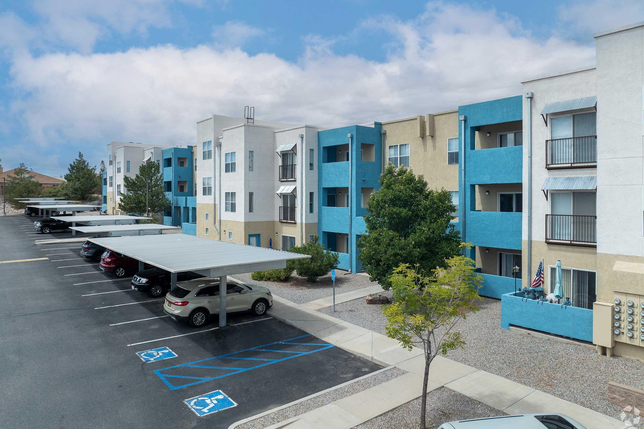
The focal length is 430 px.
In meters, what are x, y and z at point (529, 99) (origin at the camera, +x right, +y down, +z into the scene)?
(8.78, -4.89, 18.34)

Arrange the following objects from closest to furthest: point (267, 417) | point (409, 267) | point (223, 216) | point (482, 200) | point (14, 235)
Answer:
point (267, 417), point (409, 267), point (482, 200), point (223, 216), point (14, 235)

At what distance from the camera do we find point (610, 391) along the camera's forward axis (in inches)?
429

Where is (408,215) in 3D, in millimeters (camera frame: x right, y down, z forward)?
(3919, 67, 19719)

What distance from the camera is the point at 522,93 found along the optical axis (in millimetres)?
18734

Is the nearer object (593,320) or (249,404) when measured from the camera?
(249,404)

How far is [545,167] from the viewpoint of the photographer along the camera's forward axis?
1784 centimetres

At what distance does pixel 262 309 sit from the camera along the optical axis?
62.3ft

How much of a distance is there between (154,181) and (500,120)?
43662 mm

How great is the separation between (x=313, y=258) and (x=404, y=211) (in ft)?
25.6

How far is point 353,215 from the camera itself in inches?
1127

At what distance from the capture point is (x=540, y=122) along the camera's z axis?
18156 millimetres

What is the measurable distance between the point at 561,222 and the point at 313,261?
1312 cm

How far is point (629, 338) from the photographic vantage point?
13.7 meters

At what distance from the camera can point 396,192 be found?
19953mm

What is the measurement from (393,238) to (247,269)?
6864 millimetres

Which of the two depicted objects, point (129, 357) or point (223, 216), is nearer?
point (129, 357)

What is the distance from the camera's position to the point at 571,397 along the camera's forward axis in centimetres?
1115

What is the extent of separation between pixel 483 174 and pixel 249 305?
1294 centimetres

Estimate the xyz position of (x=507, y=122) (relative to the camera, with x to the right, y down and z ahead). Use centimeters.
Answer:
(947, -469, 2214)

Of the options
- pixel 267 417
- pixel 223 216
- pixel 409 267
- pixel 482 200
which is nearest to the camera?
pixel 267 417

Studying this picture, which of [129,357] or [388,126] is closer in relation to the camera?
[129,357]

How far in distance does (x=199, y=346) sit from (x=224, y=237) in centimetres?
2215
